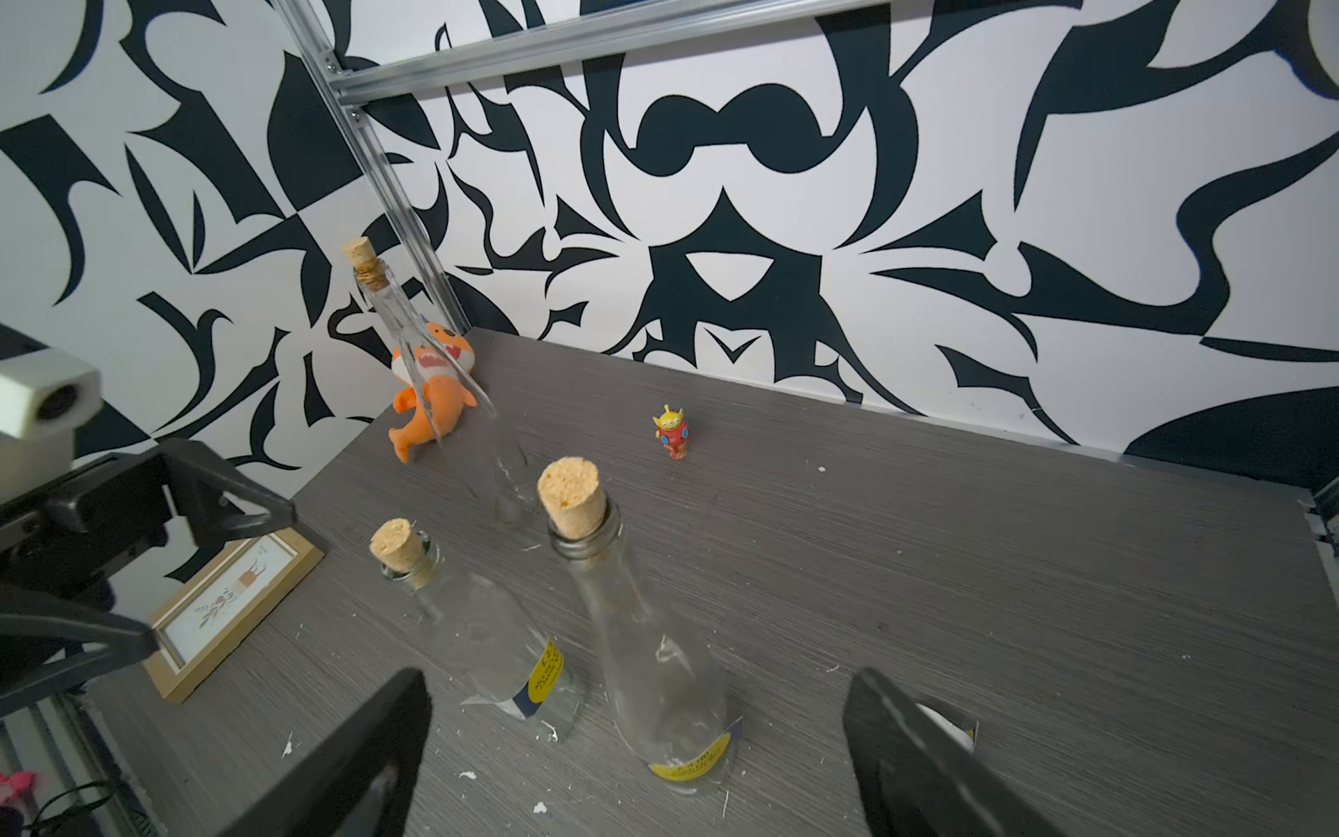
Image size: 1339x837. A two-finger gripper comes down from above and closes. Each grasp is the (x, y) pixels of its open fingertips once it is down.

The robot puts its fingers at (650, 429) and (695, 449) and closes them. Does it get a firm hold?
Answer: Yes

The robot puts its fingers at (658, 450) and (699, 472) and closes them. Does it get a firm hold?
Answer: No

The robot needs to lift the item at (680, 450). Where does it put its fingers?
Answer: [[650, 457], [697, 418]]

